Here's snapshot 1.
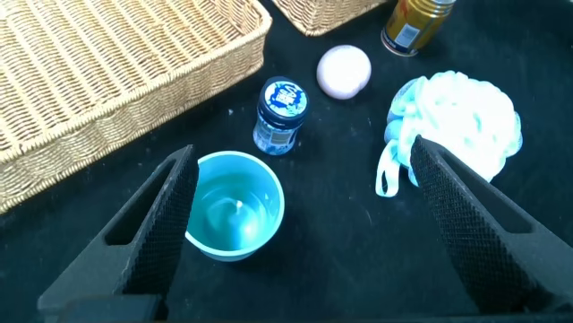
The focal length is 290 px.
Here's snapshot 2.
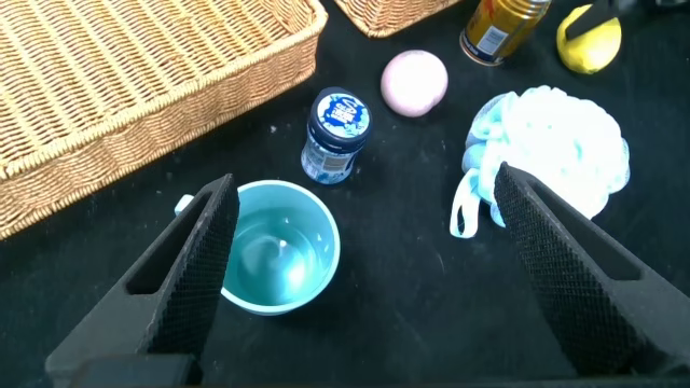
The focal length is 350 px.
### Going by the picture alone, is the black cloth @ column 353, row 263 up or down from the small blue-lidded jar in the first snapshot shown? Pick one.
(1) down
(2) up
1

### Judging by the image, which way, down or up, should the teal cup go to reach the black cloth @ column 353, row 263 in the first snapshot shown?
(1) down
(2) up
1

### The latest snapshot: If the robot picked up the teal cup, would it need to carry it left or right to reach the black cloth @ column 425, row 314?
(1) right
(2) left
1

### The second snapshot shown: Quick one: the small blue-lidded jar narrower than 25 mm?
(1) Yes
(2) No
2

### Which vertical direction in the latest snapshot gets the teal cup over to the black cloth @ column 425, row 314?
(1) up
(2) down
2

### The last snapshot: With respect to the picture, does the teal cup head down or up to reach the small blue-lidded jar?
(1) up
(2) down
1

